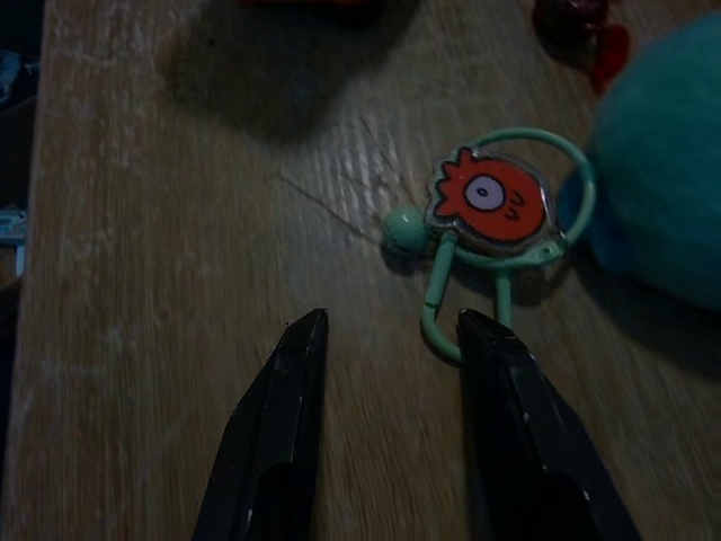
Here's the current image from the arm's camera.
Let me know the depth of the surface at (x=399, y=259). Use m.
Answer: The camera is 0.123 metres from the surface at (x=399, y=259).
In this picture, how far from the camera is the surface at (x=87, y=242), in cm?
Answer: Its depth is about 12.8 centimetres.
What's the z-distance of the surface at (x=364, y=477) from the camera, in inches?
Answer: About 4.1 inches.
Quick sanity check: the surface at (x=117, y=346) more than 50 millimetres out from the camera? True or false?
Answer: true
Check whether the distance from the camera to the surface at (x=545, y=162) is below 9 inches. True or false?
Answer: true
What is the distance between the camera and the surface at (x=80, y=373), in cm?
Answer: About 11.2 centimetres.
